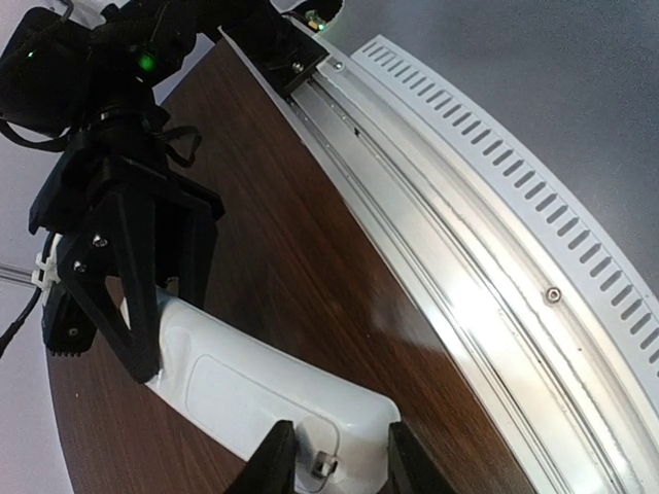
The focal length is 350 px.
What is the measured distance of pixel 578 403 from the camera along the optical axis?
16.0 centimetres

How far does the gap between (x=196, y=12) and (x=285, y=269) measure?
0.714ft

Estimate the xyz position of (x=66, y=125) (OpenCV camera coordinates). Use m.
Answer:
(-0.159, -0.078, 0.150)

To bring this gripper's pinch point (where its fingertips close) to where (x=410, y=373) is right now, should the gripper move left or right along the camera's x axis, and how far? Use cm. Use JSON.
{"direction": "right", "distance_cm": 4.6}

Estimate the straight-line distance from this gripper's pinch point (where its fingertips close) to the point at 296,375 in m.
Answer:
0.025

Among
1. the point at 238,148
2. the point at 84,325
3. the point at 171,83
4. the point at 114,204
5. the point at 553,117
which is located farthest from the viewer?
the point at 171,83

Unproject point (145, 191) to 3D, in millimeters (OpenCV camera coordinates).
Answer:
(-84, -29, 134)

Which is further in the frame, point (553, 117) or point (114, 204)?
point (553, 117)

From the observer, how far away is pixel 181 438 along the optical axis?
0.298 m

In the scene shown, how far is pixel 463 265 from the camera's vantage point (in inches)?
8.45

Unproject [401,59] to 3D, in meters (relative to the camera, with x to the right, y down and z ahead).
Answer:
(0.057, -0.179, 0.275)

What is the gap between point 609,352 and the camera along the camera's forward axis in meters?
0.157

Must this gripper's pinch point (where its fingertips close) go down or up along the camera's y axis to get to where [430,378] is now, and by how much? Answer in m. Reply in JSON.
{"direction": "down", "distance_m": 0.024}

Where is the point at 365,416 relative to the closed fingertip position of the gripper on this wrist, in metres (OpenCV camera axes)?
(0.007, -0.006, 0.002)

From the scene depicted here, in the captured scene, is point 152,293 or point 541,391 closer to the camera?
point 152,293

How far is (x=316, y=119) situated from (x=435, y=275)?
183 millimetres

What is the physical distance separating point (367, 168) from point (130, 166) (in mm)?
179

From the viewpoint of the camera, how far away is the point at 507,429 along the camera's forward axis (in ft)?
0.583

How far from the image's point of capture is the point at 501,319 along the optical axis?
19.6cm

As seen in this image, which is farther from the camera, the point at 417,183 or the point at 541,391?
the point at 417,183

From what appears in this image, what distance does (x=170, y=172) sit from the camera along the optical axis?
0.163 m

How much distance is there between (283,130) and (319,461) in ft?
0.988

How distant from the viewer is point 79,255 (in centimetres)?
12.9

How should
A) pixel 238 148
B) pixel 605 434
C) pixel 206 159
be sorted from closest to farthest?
pixel 605 434 < pixel 238 148 < pixel 206 159

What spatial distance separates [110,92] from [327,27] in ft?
0.855

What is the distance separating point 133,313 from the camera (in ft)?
0.401

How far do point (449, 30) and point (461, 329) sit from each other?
25.8 cm
